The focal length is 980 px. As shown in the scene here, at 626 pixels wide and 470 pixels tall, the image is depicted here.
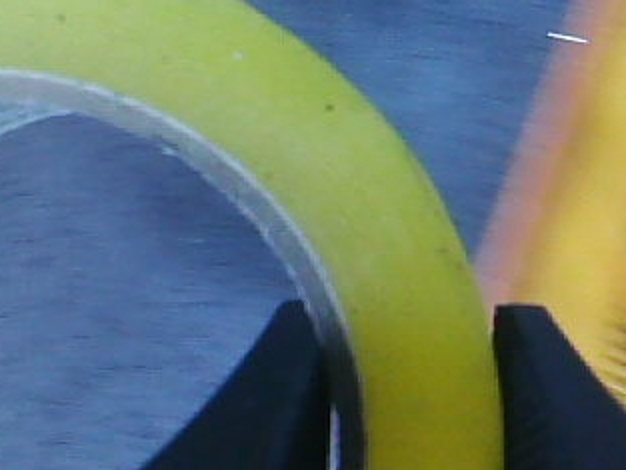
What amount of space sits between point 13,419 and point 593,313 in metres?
0.185

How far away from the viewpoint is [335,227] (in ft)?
0.317

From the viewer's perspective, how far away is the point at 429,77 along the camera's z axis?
348mm

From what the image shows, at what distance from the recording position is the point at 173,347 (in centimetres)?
33.2

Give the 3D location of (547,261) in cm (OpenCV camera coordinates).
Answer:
(6.1, 0.7, 25.6)

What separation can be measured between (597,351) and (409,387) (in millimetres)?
212

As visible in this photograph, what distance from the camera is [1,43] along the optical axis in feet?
0.303

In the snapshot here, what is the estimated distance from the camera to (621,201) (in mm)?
281

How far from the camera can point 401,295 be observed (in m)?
0.096

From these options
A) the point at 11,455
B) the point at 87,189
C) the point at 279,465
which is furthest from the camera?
the point at 87,189

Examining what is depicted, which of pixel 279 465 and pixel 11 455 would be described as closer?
pixel 279 465

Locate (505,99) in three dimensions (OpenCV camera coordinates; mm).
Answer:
(68, -48, 341)

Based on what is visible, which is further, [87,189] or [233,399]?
[87,189]

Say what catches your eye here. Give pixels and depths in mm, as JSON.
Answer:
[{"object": "tape", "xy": [181, 79], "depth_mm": 94}]

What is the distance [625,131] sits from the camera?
27.9cm

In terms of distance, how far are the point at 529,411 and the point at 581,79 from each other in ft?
0.619

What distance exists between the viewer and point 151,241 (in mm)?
345

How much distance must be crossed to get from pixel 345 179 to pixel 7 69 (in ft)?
0.107
